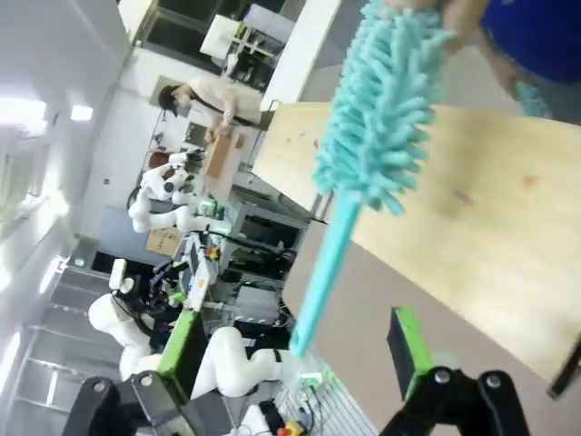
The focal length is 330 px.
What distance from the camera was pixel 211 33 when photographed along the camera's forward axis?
424.5 centimetres

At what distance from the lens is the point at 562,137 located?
0.206 metres

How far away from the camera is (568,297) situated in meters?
0.179

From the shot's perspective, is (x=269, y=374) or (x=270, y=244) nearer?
(x=269, y=374)

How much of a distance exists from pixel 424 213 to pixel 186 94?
2535 millimetres

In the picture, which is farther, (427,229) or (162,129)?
(162,129)

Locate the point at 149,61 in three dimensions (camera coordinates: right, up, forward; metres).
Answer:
(-2.637, 3.044, 5.239)

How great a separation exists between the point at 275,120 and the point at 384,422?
80.3 cm

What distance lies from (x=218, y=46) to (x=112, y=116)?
256.1 cm

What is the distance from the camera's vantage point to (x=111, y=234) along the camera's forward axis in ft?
19.772

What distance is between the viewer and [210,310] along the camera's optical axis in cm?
267.1

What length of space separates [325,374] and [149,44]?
6224 mm

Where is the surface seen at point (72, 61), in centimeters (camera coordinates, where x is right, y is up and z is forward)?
(-232.2, 173.3, 264.6)

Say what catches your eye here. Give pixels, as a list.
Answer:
- duster [381,118]

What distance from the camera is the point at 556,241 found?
0.654ft

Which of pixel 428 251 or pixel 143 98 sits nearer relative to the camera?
pixel 428 251

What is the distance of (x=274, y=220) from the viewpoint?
8.308 ft

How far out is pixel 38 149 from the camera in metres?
2.554
